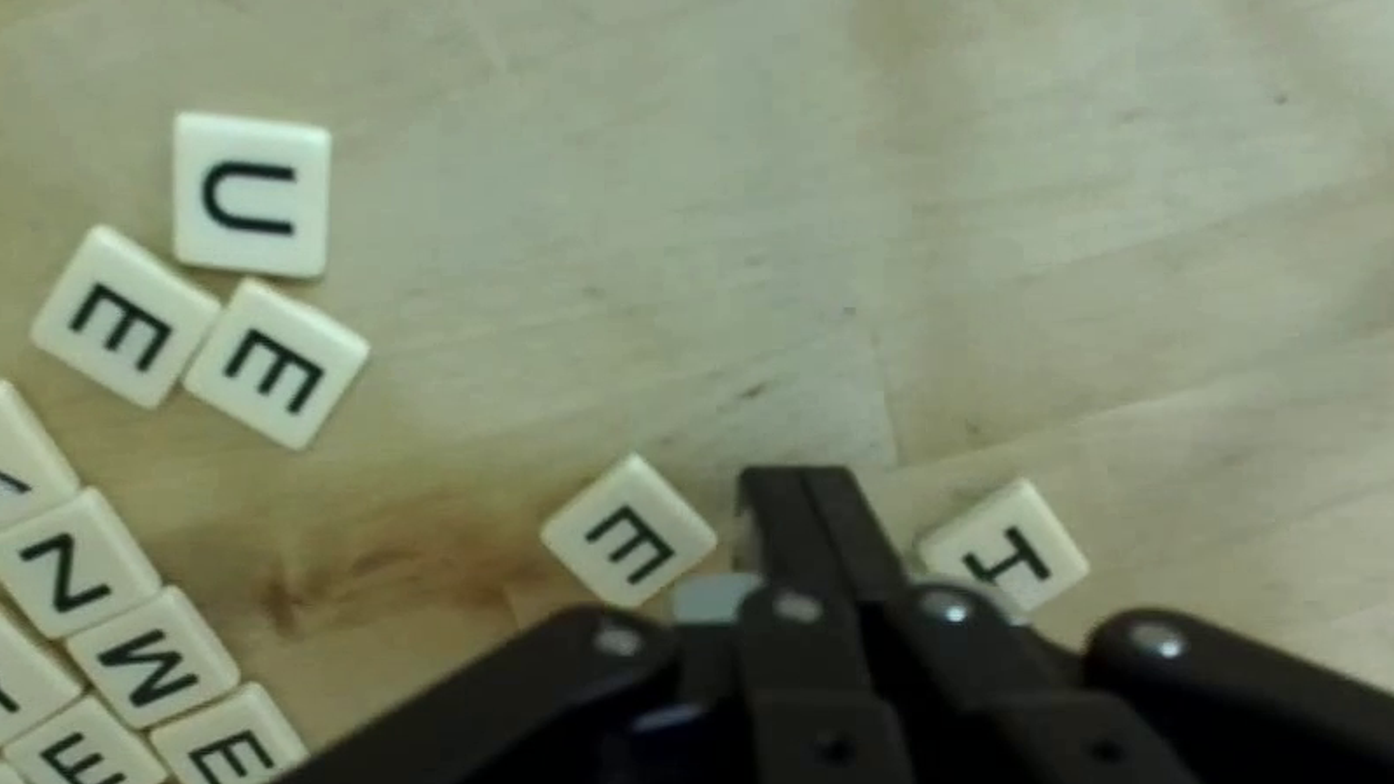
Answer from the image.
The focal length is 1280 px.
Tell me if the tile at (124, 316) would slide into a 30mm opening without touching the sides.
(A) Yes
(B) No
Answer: A
